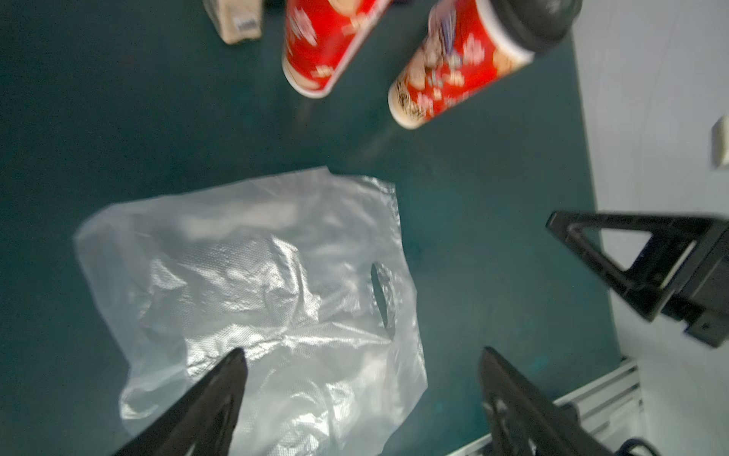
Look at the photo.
| gripper move to the black lid @ (x=535, y=21) (L/R, U/D, F/B) | right by 11.6 cm, then up by 12.3 cm, then forward by 14.4 cm |
| gripper lateral delta to the bag @ (x=216, y=269) | left by 13.4 cm |
| the bag @ (x=216, y=269) offset from fingertips along pointing direction | 13.1 cm |
